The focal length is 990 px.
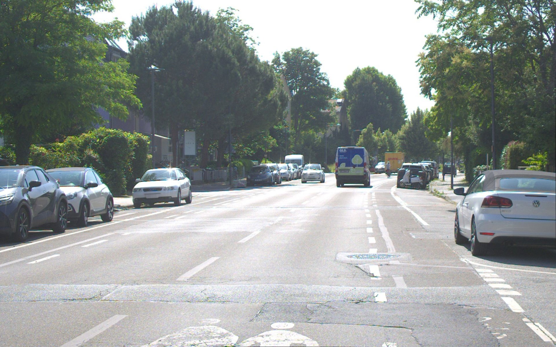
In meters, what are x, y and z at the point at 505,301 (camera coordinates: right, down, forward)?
(2.43, 1.39, 10.52)

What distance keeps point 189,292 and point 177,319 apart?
1865mm

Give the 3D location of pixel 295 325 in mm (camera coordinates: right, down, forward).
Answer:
(174, 1405, 9035)

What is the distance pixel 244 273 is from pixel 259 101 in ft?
194

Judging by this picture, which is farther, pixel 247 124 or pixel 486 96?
pixel 247 124

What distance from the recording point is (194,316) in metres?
9.73

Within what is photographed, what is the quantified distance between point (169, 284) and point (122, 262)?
3.45 metres

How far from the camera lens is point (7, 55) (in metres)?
36.2

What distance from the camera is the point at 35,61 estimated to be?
34963 mm

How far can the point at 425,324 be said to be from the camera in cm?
925

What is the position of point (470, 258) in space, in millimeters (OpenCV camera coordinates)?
(3035, 1372, 15532)

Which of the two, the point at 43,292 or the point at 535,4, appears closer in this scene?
the point at 43,292

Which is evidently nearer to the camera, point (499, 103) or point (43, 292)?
point (43, 292)

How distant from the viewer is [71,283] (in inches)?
482

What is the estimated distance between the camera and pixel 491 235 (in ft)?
50.7

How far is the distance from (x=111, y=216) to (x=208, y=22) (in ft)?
139

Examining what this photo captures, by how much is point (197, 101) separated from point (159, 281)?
172 feet

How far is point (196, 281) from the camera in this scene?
12.4 m

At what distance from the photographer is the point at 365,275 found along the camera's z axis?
1328cm

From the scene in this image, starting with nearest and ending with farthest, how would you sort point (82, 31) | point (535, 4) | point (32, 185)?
point (32, 185), point (535, 4), point (82, 31)

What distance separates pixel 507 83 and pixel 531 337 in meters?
26.0

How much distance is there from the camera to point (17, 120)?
1614 inches

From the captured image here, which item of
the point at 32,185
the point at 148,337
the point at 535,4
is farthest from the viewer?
the point at 535,4
